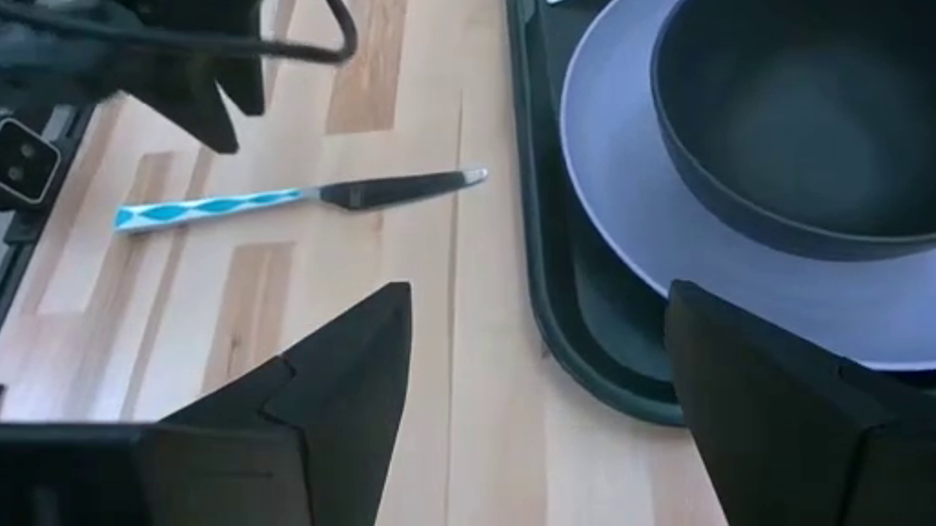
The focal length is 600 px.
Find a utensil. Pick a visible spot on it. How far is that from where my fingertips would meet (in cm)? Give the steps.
Where the fingertips would meet: at (539, 304), depth ≈ 10.9 cm
Utensil: at (359, 195), depth ≈ 34.8 cm
Ahead = object depth - fingertip depth = 34.8 - 10.9 = 23.9 cm
Right of the fingertips ≈ -8.1 cm
Down from the fingertips ≈ -2.3 cm
Straight-line distance = sqrt(ahead^2 + right^2 + down^2) = sqrt(23.9^2 + (-8.1)^2 + (-2.3)^2) = 25.3 cm
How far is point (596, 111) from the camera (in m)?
0.326
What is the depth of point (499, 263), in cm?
31.4
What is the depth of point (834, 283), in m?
0.270
